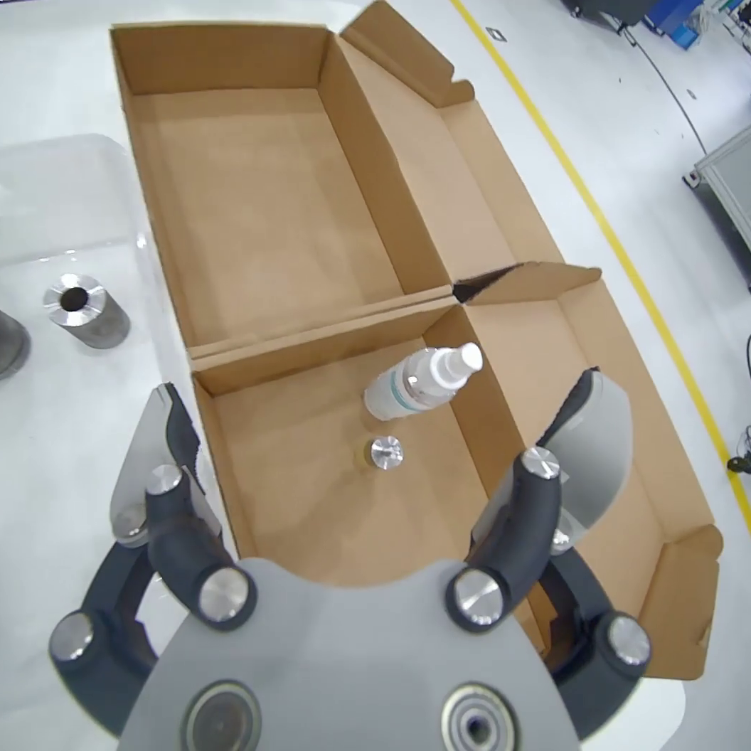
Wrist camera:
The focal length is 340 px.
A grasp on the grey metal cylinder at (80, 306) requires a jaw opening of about 4 cm.
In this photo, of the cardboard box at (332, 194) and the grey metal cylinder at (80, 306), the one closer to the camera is the grey metal cylinder.
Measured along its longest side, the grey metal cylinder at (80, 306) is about 6 cm.
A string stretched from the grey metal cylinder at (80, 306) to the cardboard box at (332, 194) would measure 25 cm.
